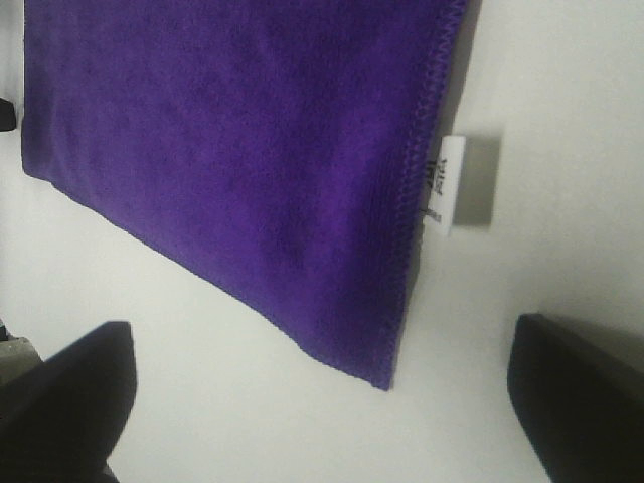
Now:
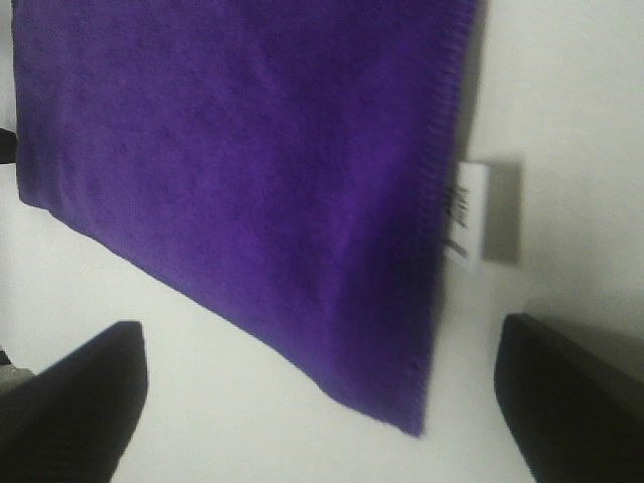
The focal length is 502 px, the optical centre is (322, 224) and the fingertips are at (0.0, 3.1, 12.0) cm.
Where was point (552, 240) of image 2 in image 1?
[519, 208]
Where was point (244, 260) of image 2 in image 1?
[236, 229]
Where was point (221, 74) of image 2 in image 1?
[225, 51]
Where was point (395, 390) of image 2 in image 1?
[368, 348]
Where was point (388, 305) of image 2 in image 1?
[369, 268]
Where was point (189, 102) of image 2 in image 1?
[193, 77]
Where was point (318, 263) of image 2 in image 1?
[305, 231]
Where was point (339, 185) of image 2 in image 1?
[329, 158]
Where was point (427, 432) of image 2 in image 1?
[395, 385]
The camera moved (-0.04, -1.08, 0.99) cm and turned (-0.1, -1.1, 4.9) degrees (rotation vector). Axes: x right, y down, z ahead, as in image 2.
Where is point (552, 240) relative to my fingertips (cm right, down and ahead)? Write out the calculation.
Same point in image 1: (519, 208)
Lens distortion: small
Corrected for the turn = (519, 208) rotated by (0.1, 1.1, -4.9) degrees = (528, 190)
Disparity in y = 190 - 240 = -50 px
Pixels from centre = 190 - 224 = -34 px
Depth = (focal length * move down - pixels from centre * move ahead) / disparity = (502 * (-1.08) - (-34) * 0.99) / (-50) = (-542.16 - (-33.66)) / (-50) = -508.5 / (-50) = 10.2 cm
Right of the camera = (x - centre x) * depth / focal length = (552 - 322) * 10.2 / 502 = 4.7 cm
Down from the camera = (y - centre y) * depth / focal length = (240 - 224) * 10.2 / 502 = 0.3 cm
Offset = (right, down, depth) - fingertips = (4.7, 0.3, 10.2) - (0.0, 3.1, 12.0) = (4.7, -2.8, -1.8) cm
Between the fingers? no
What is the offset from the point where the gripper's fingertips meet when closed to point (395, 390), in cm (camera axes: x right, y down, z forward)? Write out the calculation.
Same point in image 1: (368, 348)
Lens distortion: small
Corrected for the turn = (368, 348) rotated by (0.1, 1.1, -4.9) degrees = (388, 343)
Disparity in y = 343 - 390 = -47 px
Pixels from centre = 343 - 224 = 119 px
Depth = (focal length * move down - pixels from centre * move ahead) / disparity = (502 * (-1.08) - 119 * 0.99) / (-47) = (-542.16 - 117.81) / (-47) = -659.97 / (-47) = 14.0 cm
Right of the camera = (x - centre x) * depth / focal length = (395 - 322) * 14.0 / 502 = 2.0 cm
Down from the camera = (y - centre y) * depth / focal length = (390 - 224) * 14.0 / 502 = 4.6 cm
Offset = (right, down, depth) - fingertips = (2.0, 4.6, 14.0) - (0.0, 3.1, 12.0) = (2.0, 1.5, 2.0) cm
Between the fingers? no
